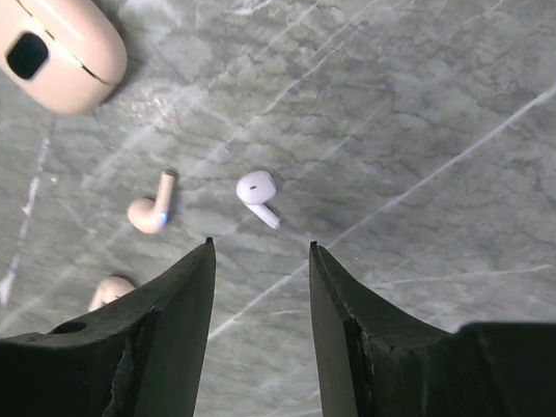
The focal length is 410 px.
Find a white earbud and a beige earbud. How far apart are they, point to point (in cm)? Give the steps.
White earbud: at (256, 188), depth ≈ 19.7 cm
Beige earbud: at (113, 288), depth ≈ 21.2 cm
Gap in the image plane ≈ 9.1 cm
Depth gap = 21.2 − 19.7 = 1.5 cm
Distance = √(gap in the image plane² + depth gap²) = √(9.1² + 1.5²) = 9.2 cm
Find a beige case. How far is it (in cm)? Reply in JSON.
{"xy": [42, 29], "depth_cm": 14.7}
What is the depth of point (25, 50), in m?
0.151
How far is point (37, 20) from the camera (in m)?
0.146
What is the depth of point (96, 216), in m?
0.206
